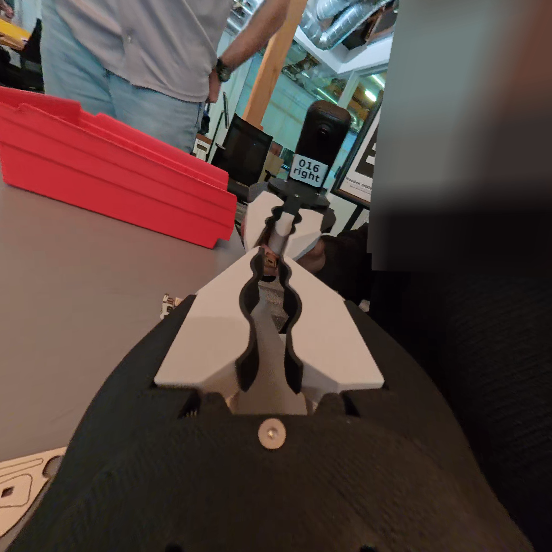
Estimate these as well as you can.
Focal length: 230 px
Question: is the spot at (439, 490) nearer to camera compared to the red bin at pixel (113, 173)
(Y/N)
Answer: Y

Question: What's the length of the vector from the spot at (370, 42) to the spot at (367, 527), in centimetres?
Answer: 450.3 centimetres

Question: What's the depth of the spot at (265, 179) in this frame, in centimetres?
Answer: 235.4 centimetres

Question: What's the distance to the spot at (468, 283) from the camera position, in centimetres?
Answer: 22.6 centimetres

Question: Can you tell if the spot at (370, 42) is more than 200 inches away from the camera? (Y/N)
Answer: N

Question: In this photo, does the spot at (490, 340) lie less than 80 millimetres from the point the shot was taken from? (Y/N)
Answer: N

